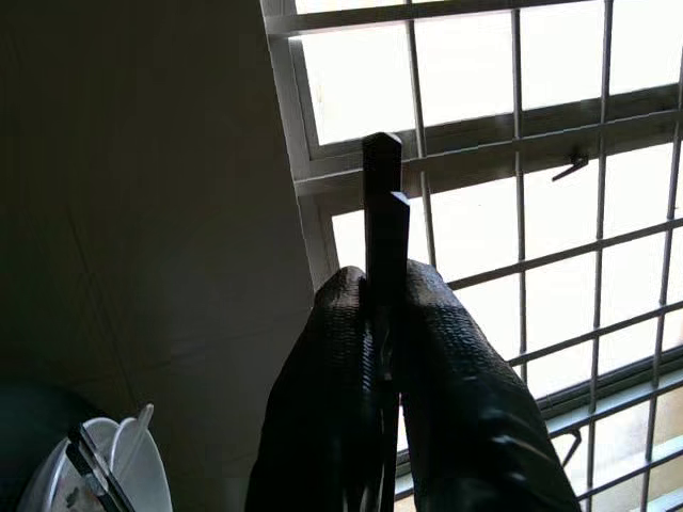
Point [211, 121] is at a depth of 449 mm.
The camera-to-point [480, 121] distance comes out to 639 mm.
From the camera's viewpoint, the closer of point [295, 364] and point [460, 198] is point [295, 364].
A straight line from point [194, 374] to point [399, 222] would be 511 mm long.
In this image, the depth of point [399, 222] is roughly 76 mm.
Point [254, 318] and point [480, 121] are 433 mm apart.
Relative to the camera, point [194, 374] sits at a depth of 525 mm.
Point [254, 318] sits 525 mm from the camera.
